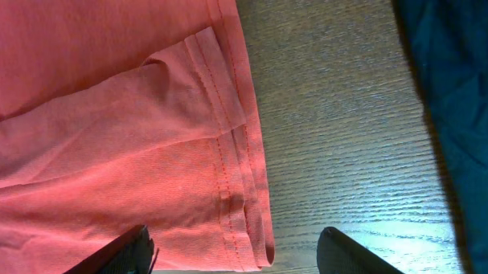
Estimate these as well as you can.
How far should the hand move laterally to line up with the dark garment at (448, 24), in metres?
right 0.095 m
In the eye-in-hand camera, how far vertically is the dark garment from the gripper's approach line, in metres?
up 0.072 m
gripper pushed 0.026 m where it points... still short of the dark garment?
yes
